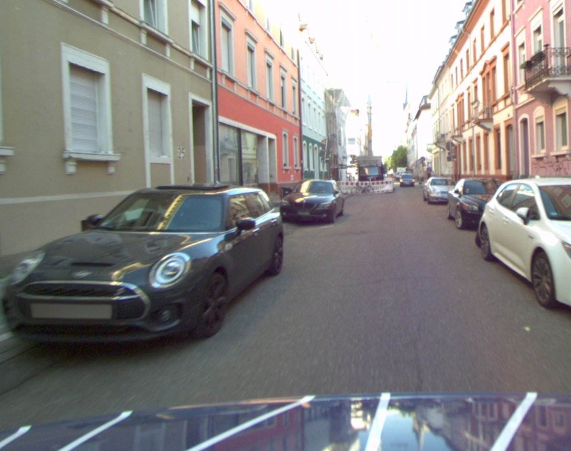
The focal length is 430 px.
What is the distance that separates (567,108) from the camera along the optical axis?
12.3m

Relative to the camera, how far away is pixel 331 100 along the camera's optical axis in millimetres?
43498

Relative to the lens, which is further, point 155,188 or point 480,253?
point 155,188

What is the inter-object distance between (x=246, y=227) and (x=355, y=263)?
2.87 m

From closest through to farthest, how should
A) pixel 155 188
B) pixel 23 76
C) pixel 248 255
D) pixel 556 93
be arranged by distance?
pixel 248 255 → pixel 23 76 → pixel 155 188 → pixel 556 93

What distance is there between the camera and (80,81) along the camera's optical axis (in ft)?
31.1

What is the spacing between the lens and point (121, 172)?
10493mm

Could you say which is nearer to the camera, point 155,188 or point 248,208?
point 248,208

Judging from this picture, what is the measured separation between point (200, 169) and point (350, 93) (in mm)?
33406

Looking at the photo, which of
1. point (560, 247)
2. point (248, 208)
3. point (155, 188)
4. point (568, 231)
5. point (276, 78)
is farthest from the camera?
point (276, 78)

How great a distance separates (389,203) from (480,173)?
28.6 feet

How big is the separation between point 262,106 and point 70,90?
1188 cm

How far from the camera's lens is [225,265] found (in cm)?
500

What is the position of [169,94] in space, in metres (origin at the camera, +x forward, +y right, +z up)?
(12.26, -2.94, 3.53)

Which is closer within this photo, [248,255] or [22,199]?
[248,255]

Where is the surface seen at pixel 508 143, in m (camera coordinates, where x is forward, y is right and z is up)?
(19.87, 11.39, 4.06)

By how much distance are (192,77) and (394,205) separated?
39.7 ft

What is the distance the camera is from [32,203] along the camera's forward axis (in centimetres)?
828

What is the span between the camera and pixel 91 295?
4.17 meters

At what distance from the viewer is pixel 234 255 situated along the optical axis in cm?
535

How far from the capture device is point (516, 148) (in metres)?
18.0

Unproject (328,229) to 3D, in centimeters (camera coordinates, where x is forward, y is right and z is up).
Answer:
(1387, 148, -12)

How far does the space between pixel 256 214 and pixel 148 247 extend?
187 cm
